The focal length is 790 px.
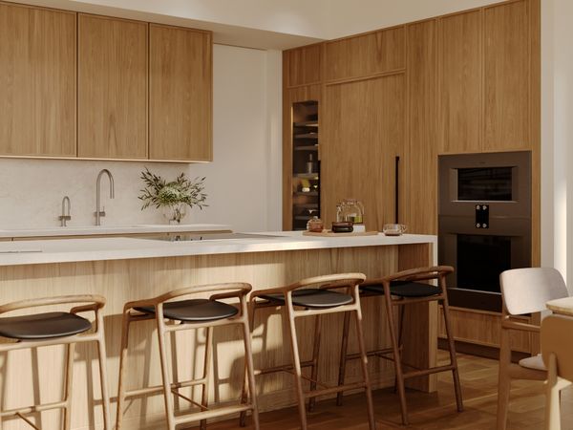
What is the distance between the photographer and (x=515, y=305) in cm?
347

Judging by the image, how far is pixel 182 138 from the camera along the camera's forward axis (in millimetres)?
6582

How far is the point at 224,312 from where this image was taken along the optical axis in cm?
354

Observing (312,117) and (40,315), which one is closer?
(40,315)

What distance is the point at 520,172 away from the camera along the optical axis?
5.53 metres

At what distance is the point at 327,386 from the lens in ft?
13.4

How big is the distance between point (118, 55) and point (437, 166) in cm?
265

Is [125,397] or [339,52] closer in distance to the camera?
[125,397]

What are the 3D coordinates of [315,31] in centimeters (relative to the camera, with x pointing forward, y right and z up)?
(695, 26, 162)

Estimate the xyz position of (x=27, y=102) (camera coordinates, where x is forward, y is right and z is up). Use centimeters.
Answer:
(588, -193, 84)

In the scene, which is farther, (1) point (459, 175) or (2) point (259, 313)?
(1) point (459, 175)

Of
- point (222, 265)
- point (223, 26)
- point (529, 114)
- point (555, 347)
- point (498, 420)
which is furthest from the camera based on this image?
point (223, 26)

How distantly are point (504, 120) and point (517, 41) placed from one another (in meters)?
0.56

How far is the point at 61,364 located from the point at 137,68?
129 inches

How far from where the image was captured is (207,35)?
6.69 meters

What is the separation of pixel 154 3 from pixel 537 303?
154 inches

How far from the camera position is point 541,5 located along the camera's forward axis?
213 inches

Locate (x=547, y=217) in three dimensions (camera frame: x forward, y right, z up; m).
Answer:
(5.39, 1.78, -0.02)

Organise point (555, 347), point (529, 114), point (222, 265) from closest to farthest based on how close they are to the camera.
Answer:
point (555, 347) → point (222, 265) → point (529, 114)

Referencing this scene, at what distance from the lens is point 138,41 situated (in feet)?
20.8

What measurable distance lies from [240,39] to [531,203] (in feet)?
9.94

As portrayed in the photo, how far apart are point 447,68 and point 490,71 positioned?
394mm

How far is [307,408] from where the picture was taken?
4453 millimetres
